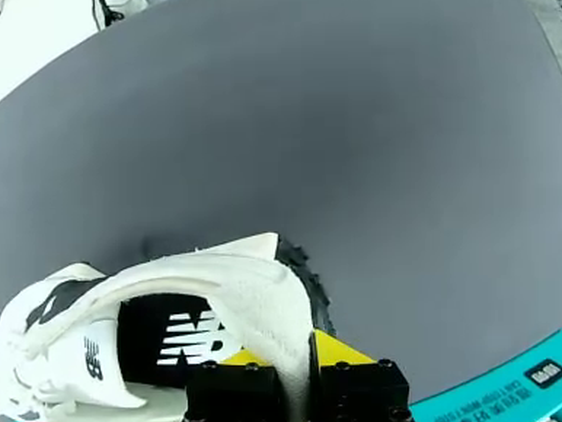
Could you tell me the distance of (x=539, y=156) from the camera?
32.7 cm

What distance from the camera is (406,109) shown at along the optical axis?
1.120 feet

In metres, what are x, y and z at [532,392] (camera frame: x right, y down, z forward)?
(0.322, 0.236, 0.244)

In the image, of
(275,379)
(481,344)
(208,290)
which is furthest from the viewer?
(481,344)

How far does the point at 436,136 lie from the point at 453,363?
12.12 inches

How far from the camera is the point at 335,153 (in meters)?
0.347

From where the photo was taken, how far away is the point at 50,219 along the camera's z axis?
1.229 ft

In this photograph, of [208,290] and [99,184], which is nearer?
[208,290]

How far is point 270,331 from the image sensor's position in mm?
94

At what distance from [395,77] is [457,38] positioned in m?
0.134

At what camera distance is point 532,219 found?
1.080 ft

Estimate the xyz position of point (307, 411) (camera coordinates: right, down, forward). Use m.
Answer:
(0.008, 0.064, 0.083)

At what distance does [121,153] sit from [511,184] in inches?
20.72

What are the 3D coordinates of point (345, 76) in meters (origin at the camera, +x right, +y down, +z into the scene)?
(0.078, -0.166, 0.346)

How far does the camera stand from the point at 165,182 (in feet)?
1.183

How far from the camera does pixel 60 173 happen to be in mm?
373

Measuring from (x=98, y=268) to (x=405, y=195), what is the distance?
414 millimetres

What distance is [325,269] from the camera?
1.142 ft

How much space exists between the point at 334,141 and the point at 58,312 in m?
0.315

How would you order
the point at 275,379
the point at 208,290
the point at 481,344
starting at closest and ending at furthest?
the point at 275,379, the point at 208,290, the point at 481,344

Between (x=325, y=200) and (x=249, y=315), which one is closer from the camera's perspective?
(x=249, y=315)

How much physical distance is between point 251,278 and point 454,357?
383 millimetres

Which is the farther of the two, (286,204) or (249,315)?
(286,204)
